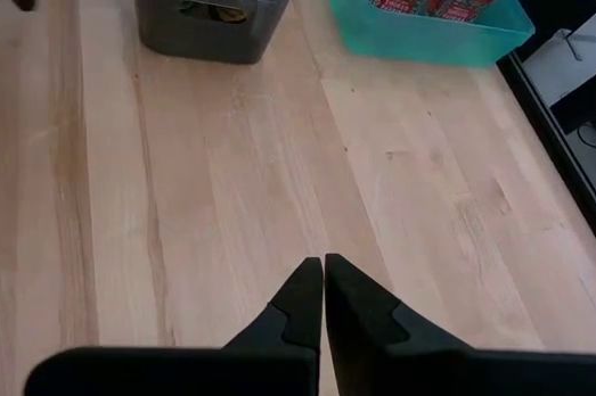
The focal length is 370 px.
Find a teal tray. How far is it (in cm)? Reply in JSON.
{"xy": [388, 34], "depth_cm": 42.7}
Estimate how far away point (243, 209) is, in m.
0.316
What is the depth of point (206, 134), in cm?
33.5
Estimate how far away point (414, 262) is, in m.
0.348
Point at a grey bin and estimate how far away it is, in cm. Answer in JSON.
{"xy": [179, 34], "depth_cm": 33.7}
